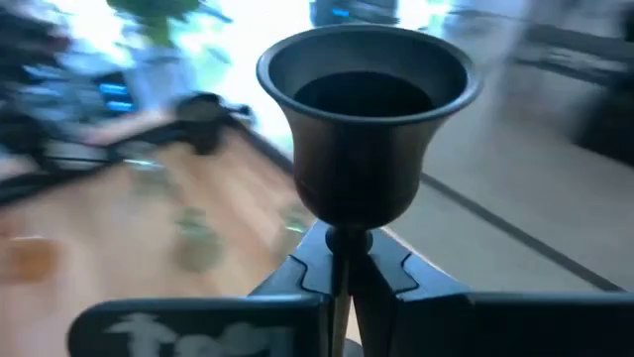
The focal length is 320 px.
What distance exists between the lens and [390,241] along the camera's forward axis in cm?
8.3

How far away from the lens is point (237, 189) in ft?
2.013

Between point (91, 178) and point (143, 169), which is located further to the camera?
point (91, 178)

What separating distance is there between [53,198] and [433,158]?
2.045m

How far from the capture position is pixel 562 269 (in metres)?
1.534

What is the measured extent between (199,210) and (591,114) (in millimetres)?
2749

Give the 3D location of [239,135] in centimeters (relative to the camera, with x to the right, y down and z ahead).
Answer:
(-17.4, -9.6, 75.3)

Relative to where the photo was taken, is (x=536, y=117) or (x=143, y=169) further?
(x=536, y=117)

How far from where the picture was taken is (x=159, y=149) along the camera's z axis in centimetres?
71.2

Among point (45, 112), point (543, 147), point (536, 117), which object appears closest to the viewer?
point (45, 112)

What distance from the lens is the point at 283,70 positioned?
0.076 metres

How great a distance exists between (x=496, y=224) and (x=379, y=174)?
1968 millimetres

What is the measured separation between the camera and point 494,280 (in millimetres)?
1486

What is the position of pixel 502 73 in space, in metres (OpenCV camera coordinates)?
(1.679, -0.909, 2.836)

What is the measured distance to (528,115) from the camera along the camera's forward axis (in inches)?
100.34

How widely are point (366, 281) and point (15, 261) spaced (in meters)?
0.610

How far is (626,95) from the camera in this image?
79.67 inches

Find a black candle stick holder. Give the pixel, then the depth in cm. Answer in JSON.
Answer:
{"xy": [364, 130], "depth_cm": 5.6}
